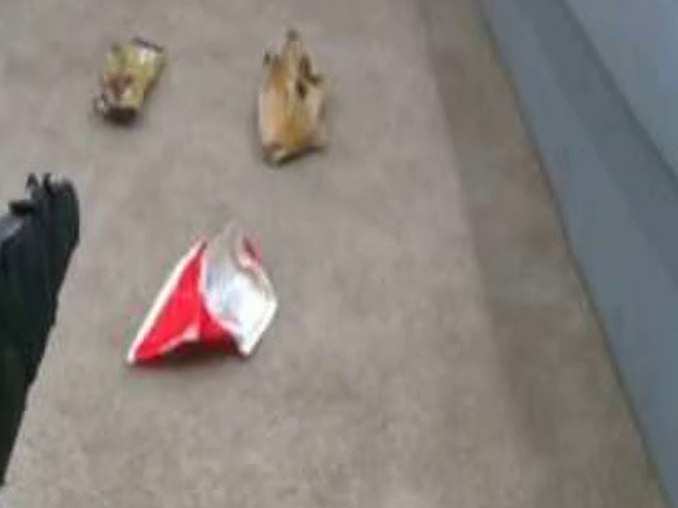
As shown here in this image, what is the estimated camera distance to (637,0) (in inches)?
26.64

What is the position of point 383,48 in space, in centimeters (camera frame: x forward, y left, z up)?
(129.4, -7.3, 25.0)

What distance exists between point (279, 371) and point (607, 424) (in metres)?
0.286

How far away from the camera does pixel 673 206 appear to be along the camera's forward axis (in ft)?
2.047

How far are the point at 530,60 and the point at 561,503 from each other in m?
0.584

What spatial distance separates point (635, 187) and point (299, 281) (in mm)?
326

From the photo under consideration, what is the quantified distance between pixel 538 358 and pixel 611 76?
0.210 metres

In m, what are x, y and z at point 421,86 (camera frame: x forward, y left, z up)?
(1.196, -0.124, 0.188)

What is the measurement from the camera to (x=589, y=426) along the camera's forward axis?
693 millimetres

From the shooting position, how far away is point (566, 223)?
0.907 m

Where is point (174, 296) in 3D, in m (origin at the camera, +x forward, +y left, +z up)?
(0.733, 0.149, -0.028)

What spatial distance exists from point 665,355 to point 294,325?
0.327 meters

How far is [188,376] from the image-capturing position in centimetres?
70.0

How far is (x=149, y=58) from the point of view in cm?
113.6

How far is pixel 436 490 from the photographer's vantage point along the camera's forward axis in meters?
0.628

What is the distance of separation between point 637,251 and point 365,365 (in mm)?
250

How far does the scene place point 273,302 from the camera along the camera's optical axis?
772mm

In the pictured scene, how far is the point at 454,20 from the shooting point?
1409 mm
